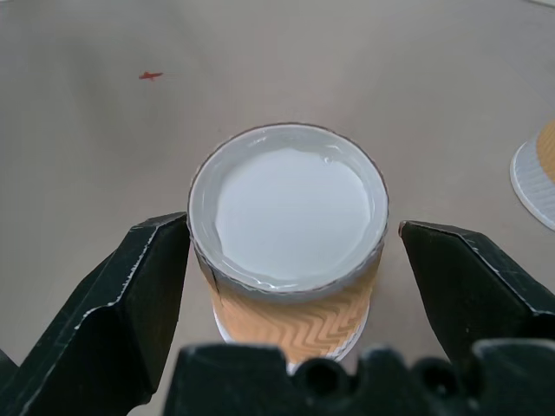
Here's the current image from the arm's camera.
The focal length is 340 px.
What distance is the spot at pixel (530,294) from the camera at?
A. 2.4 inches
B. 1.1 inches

A

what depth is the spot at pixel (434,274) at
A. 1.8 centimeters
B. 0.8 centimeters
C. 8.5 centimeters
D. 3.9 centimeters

C

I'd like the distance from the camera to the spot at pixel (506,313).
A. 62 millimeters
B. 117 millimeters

A

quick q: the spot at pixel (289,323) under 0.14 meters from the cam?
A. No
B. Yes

B

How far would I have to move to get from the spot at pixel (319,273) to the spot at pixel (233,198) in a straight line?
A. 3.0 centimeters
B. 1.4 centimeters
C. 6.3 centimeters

A

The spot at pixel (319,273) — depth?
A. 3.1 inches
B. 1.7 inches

A

